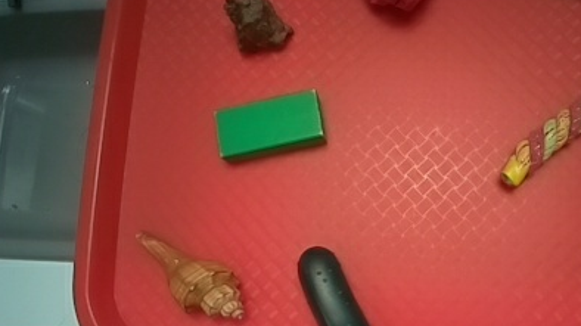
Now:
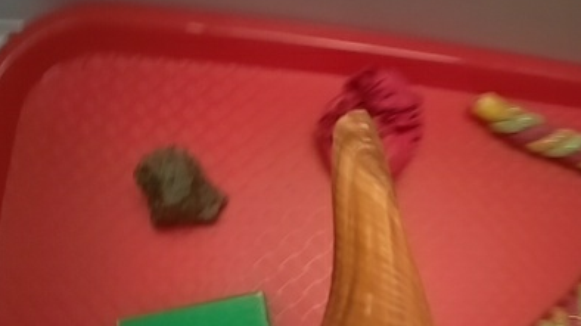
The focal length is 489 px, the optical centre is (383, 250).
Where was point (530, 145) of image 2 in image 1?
out of view
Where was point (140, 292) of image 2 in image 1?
[232, 101]
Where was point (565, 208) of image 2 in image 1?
[576, 29]
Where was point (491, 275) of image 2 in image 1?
[505, 84]
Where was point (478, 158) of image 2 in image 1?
out of view
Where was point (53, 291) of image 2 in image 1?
[174, 102]
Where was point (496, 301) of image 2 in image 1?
[508, 105]
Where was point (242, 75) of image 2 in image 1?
out of view
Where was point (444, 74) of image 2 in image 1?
out of view
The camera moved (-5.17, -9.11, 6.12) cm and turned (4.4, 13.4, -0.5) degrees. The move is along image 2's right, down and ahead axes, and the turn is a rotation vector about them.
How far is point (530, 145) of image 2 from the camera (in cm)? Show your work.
Match in image 1: out of view, so can't triangulate
Depth ≈ 26.2 cm
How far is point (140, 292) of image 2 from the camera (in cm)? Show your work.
Match in image 1: (232, 101)
Lens distortion: small
Corrected for the turn = (232, 101) rotated by (-4.4, -13.4, 0.5) degrees = (101, 126)
Shift in y = 126 - 292 = -166 px
Pixels from centre = 126 - 250 = -124 px
Depth = (focal length · move down - pixels from centre · move ahead) / shift = (489 · (-9.11) - (-124) · 6.12) / (-166) = (-4454.79 - (-758.88)) / (-166) = -3695.91 / (-166) = 22.3 cm
